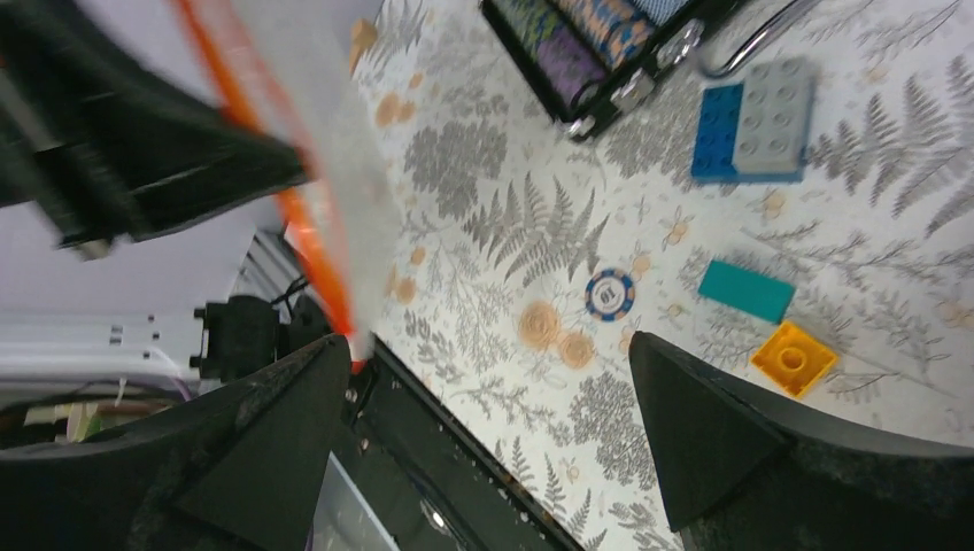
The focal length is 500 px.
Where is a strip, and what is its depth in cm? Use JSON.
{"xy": [310, 241], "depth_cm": 26.3}
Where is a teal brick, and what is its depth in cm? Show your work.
Pixel: (747, 289)
Opposite edges: (738, 309), (753, 270)
Size in pixels = √((753 - 738)² + (309 - 270)²) = 42 px
Physical size ≈ 2.5 cm
Depth = focal length × physical size / size in pixels = 500 × 2.5 / 42 = 29.8 cm
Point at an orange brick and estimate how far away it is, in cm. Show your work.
Pixel: (793, 356)
Opposite edges: (775, 382), (812, 337)
Size in pixels = √((812 - 775)² + (382 - 337)²) = 58 px
Physical size ≈ 3.2 cm
Depth = focal length × physical size / size in pixels = 500 × 3.2 / 58 = 27.6 cm
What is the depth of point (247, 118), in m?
0.23
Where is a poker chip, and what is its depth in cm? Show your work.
Pixel: (610, 294)
Opposite edges: (609, 269), (609, 321)
Size in pixels = 321 - 269 = 52 px
Physical size ≈ 4.0 cm
Depth = focal length × physical size / size in pixels = 500 × 4.0 / 52 = 38.5 cm
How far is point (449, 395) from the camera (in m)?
0.46
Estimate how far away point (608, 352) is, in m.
0.37
